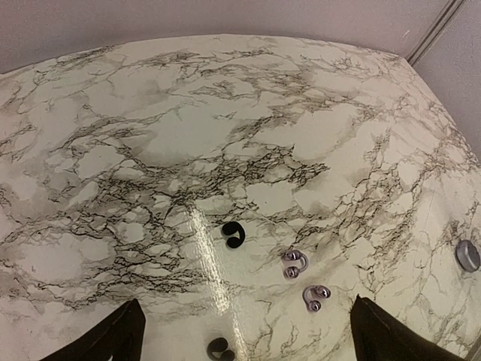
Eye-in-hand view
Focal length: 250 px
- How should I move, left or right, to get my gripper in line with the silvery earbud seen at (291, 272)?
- right
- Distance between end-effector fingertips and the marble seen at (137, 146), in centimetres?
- approx. 24.8 cm
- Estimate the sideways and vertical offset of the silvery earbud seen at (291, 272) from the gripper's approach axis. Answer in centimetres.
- right 4.6 cm, down 9.7 cm
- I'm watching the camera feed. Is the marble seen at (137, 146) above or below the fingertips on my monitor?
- above
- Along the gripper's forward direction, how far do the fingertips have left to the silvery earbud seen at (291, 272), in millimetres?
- approx. 126 mm
